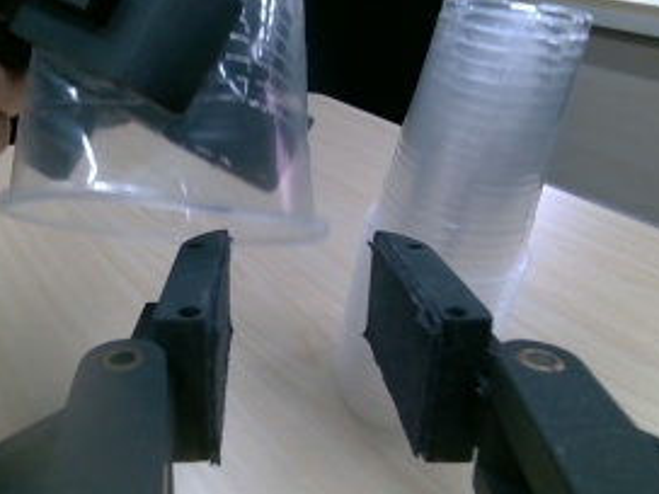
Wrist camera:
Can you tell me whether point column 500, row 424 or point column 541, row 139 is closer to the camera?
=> point column 500, row 424
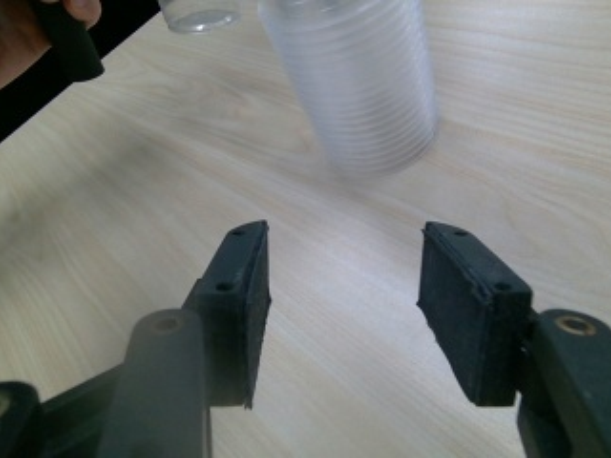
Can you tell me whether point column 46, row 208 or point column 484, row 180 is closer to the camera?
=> point column 484, row 180
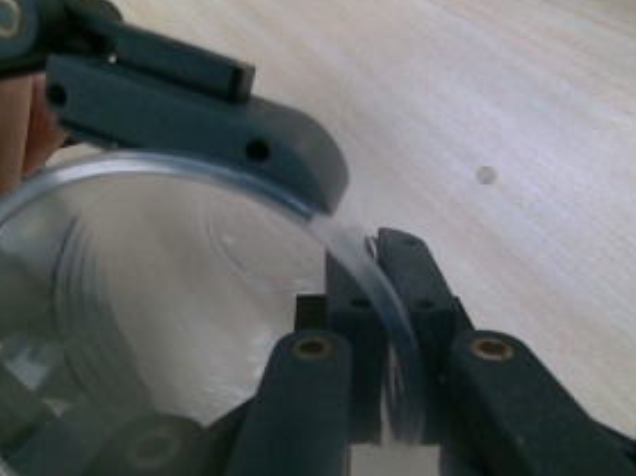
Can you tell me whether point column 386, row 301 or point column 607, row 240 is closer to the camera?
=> point column 386, row 301
